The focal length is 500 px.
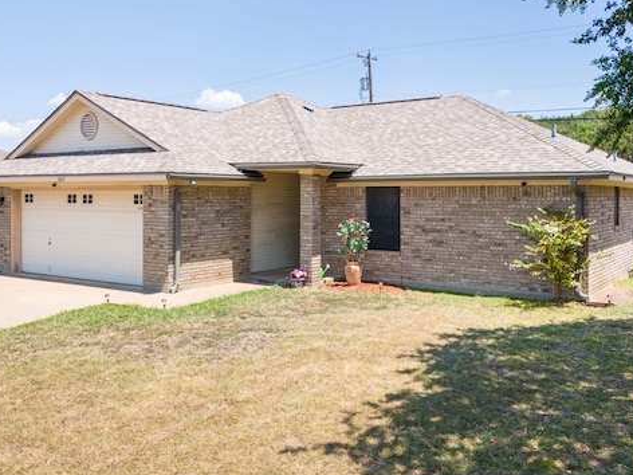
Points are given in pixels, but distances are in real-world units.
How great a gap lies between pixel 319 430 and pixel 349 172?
965 centimetres

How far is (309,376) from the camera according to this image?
271 inches

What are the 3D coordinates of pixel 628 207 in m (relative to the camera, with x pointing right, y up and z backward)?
(9.62, 0.95, -15.37)

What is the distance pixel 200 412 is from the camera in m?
5.80

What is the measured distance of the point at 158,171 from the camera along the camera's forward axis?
12.1 m

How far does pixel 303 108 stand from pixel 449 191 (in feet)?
26.1

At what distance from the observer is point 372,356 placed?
304 inches

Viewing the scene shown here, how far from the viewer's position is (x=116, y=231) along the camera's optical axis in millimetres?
14121

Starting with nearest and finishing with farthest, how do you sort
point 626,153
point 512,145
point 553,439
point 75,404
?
point 553,439
point 75,404
point 512,145
point 626,153

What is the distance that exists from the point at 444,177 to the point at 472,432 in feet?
26.7

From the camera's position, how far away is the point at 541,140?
12.8 meters

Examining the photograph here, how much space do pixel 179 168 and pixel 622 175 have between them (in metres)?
10.6

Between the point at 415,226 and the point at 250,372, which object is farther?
the point at 415,226

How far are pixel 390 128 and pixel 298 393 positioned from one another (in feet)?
38.9

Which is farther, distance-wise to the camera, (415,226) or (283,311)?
(415,226)

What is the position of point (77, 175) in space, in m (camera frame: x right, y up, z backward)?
(-6.49, 1.71, -13.73)

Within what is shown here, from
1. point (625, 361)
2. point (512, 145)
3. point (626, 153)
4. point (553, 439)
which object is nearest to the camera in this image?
point (553, 439)

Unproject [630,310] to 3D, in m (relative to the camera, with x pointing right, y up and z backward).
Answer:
(6.63, -1.53, -10.63)

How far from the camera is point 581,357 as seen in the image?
7.53 meters

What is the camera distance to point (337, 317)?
402 inches

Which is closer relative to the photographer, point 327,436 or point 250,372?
point 327,436

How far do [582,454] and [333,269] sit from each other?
10256 millimetres

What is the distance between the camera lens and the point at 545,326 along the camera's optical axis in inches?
368
